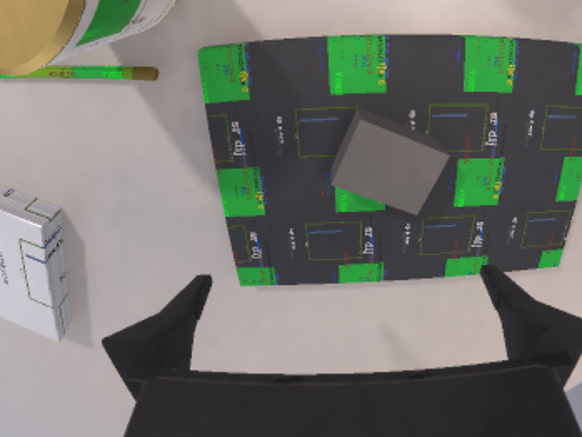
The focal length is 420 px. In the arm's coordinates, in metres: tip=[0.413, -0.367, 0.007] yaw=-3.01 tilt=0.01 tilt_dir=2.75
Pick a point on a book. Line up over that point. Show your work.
Book: at (421, 85)
Spot straight below the gripper: (341, 177)
Offset right in the picture ≈ 0.045 m
Offset up in the picture ≈ 0.043 m
Picture right, in the arm's axes = (cos(yaw), sin(yaw)) = (cos(-3.01), sin(-3.01)) = (-0.991, -0.131)
Picture up, in the arm's axes = (-sin(yaw), cos(yaw)) = (0.131, -0.991)
Move = offset right × picture right + offset up × picture up = 0.045 × (-0.991, -0.131) + 0.043 × (0.131, -0.991) = (-0.039, -0.049) m
Target = tip + move = (0.413, -0.367) + (-0.039, -0.049) = (0.374, -0.416) m
Length of the move = √((-0.039)² + (-0.049)²) = 0.063 m
Already lined up (within 0.02 m)? 0.063 ≥ 0.02, so no
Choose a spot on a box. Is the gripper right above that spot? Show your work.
Box: at (14, 254)
Spot straight below the gripper: (341, 177)
Offset right in the picture ≈ -0.256 m
Offset up in the picture ≈ -0.055 m
Picture right, in the arm's axes = (cos(yaw), sin(yaw)) = (cos(-3.01), sin(-3.01)) = (-0.991, -0.131)
Picture up, in the arm's axes = (-sin(yaw), cos(yaw)) = (0.131, -0.991)
Move = offset right × picture right + offset up × picture up = -0.256 × (-0.991, -0.131) + (-0.055) × (0.131, -0.991) = (0.246, 0.088) m
Target = tip + move = (0.413, -0.367) + (0.246, 0.088) = (0.659, -0.279) m
Length of the move = √(0.246² + 0.088²) = 0.261 m
Lined up (within 0.02 m)? 0.261 ≥ 0.02, so no
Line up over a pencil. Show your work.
Pencil: at (87, 72)
Spot straight below the gripper: (341, 177)
Offset right in the picture ≈ -0.152 m
Offset up in the picture ≈ 0.066 m
Picture right, in the arm's axes = (cos(yaw), sin(yaw)) = (cos(-3.01), sin(-3.01)) = (-0.991, -0.131)
Picture up, in the arm's axes = (-sin(yaw), cos(yaw)) = (0.131, -0.991)
Move = offset right × picture right + offset up × picture up = -0.152 × (-0.991, -0.131) + 0.066 × (0.131, -0.991) = (0.159, -0.045) m
Target = tip + move = (0.413, -0.367) + (0.159, -0.045) = (0.572, -0.412) m
Length of the move = √(0.159² + (-0.045)²) = 0.165 m
Already lined up (within 0.02 m)? 0.165 ≥ 0.02, so no
